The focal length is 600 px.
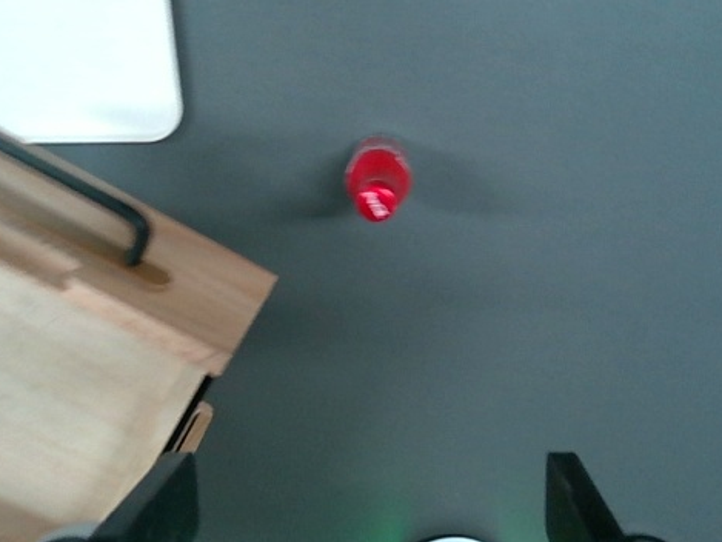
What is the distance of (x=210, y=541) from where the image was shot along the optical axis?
0.77 meters

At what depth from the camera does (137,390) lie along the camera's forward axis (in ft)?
1.39

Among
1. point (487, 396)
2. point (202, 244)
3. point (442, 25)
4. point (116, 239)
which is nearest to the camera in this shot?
point (116, 239)

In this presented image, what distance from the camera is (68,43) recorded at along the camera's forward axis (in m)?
0.57

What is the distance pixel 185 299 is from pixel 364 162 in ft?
0.64

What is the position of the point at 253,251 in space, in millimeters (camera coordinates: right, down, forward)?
(-113, -20, 635)

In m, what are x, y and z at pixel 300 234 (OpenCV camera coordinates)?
(-0.062, -0.038, 0.627)

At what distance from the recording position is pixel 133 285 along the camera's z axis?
1.083ft

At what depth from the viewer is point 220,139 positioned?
59.6 centimetres

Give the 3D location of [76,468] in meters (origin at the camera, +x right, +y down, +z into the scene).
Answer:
(-0.208, 0.145, 0.449)

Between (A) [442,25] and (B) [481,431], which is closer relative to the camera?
(A) [442,25]

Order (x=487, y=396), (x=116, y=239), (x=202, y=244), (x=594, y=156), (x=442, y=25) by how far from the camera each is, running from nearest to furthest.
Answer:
1. (x=116, y=239)
2. (x=202, y=244)
3. (x=442, y=25)
4. (x=594, y=156)
5. (x=487, y=396)

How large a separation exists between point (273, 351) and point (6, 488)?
0.28 metres

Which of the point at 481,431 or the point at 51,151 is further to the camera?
the point at 481,431

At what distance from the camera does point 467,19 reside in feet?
1.80

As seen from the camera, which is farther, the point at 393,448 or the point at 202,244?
the point at 393,448

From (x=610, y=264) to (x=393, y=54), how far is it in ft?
1.04

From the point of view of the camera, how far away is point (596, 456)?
0.71m

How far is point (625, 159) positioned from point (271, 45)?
1.212 feet

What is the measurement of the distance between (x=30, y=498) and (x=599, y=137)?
58.7 cm

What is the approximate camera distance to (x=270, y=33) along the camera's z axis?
1.838ft

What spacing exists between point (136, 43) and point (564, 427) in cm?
61.9

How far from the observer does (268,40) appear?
56.2cm
